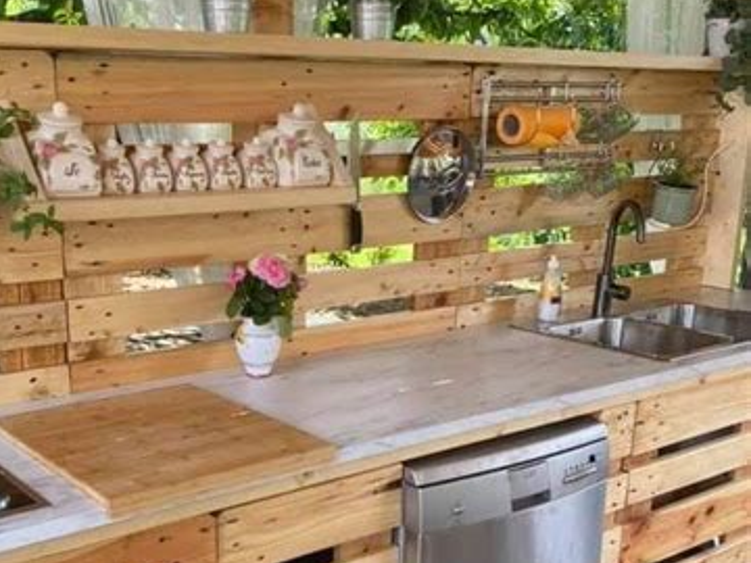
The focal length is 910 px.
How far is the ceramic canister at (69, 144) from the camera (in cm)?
177.3
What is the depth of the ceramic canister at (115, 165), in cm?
187.1
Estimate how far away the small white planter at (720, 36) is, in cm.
290.2
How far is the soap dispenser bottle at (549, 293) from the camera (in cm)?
270.1
